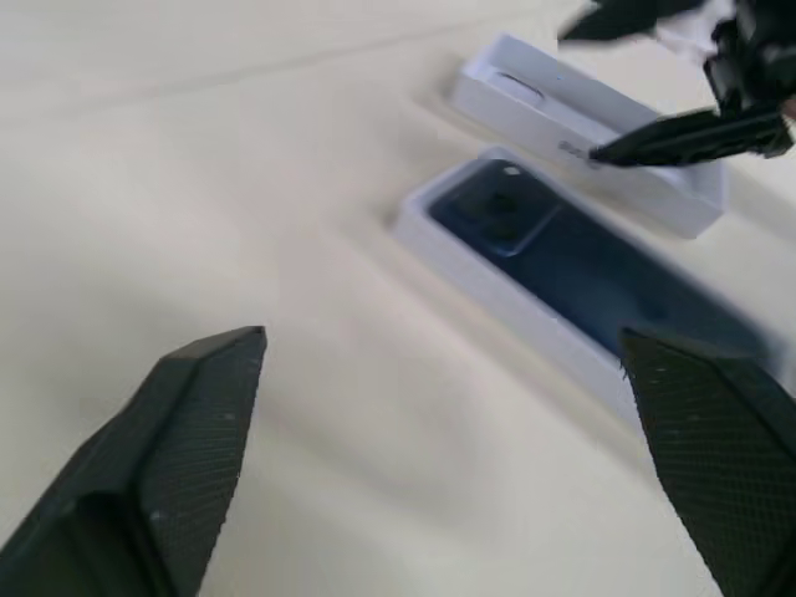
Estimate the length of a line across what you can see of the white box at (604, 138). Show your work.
Real span ≈ 17.4 cm
Edge pixels: (469, 63), (725, 206)
Span in pixels = √((725 - 469)² + (206 - 63)²) = 293 px
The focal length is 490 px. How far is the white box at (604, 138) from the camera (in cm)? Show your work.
Distance from the camera = focal length × real span / span in pixels = 490 × 17.4 / 293 = 29.1 cm
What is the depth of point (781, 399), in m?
0.066
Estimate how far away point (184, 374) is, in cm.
7.0
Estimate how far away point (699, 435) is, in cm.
7.3
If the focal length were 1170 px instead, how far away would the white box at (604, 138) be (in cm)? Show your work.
Distance from the camera = focal length × real span / span in pixels = 1170 × 17.4 / 293 = 69.5 cm
